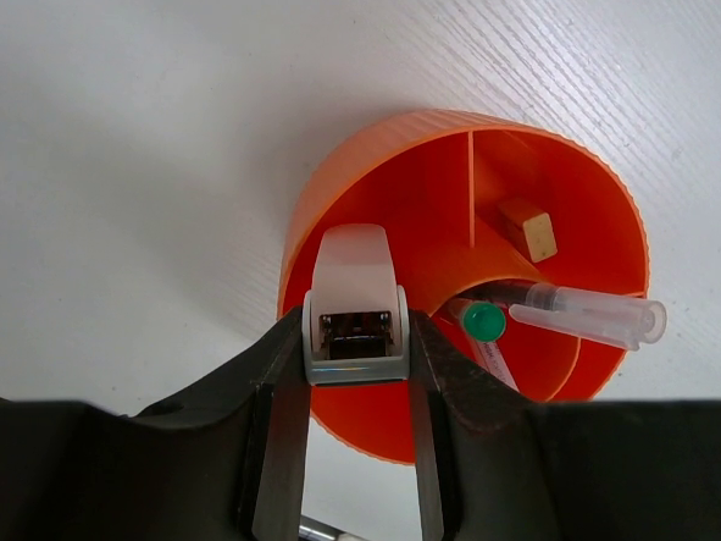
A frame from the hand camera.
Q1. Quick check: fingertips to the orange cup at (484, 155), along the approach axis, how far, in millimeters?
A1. 106 mm

